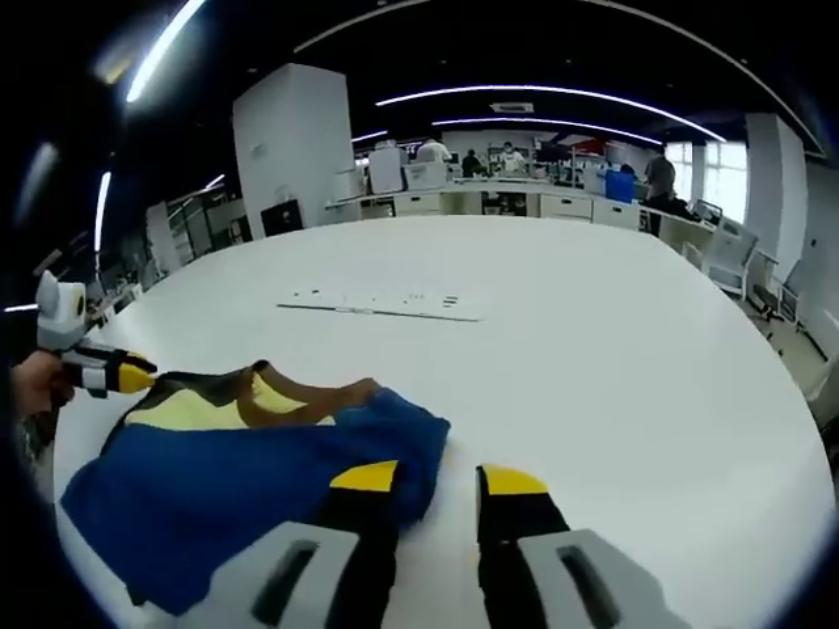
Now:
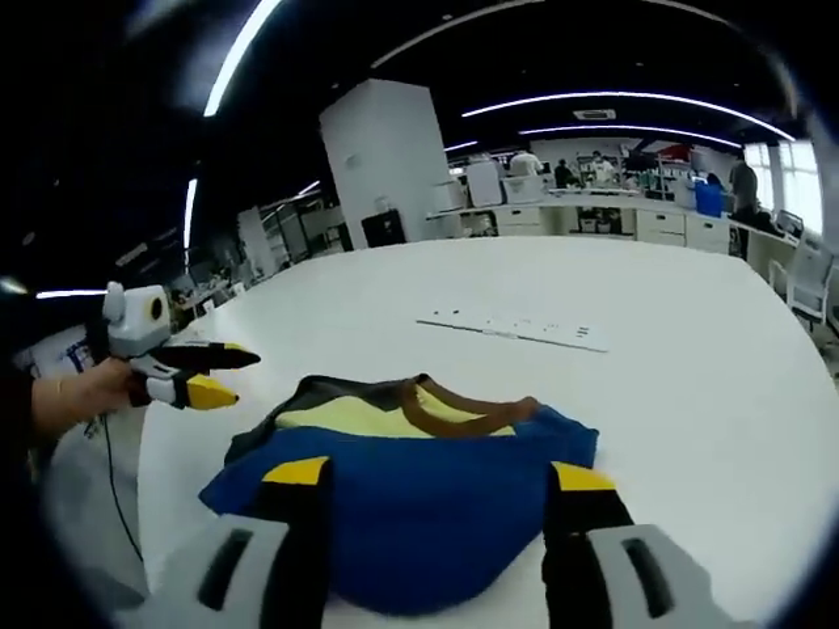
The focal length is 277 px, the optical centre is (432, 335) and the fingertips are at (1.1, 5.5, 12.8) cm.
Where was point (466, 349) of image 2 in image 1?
[320, 329]
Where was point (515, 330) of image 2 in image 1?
[373, 305]
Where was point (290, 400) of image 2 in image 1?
[142, 399]
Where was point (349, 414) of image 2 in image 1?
[182, 411]
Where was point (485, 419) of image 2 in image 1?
[308, 408]
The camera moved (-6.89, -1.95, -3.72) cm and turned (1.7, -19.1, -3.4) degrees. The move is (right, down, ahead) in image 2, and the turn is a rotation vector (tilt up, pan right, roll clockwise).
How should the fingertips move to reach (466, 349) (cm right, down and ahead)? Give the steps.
Same point in image 1: (320, 329)
Lens distortion: too large to triangulate
Depth by eye ~ 35.4 cm
Right of the camera = (x - centre x) * depth / focal length = (466 - 432) * 35.4 / 277 = 4.3 cm
Down from the camera = (y - centre y) * depth / focal length = (349 - 335) * 35.4 / 277 = 1.8 cm
From the fingertips = (right, down, depth) - fingertips = (4.3, 1.8, 35.4) - (1.1, 5.5, 12.8) = (3.2, -3.7, 22.6) cm
Between the fingers? no
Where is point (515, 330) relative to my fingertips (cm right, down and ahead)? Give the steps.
Same point in image 1: (373, 305)
Lens distortion: too large to triangulate
Depth by eye ~ 36.4 cm
Right of the camera ~ 11.3 cm
Down from the camera ~ -0.6 cm
From the fingertips = (right, down, depth) - fingertips = (11.3, -0.6, 36.4) - (1.1, 5.5, 12.8) = (10.2, -6.1, 23.6) cm
Between the fingers? no
